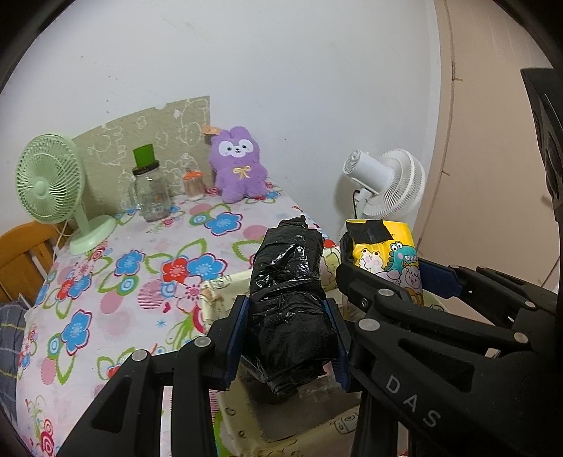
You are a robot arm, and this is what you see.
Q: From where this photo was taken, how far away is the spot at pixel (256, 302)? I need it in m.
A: 0.106 m
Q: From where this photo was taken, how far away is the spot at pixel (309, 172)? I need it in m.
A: 0.739 m
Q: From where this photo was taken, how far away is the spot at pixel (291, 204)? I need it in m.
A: 0.517 m
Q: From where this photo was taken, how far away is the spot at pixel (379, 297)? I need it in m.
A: 0.079 m
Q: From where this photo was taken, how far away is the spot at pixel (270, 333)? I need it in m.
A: 0.085 m
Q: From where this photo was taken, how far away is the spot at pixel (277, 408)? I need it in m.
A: 0.167 m
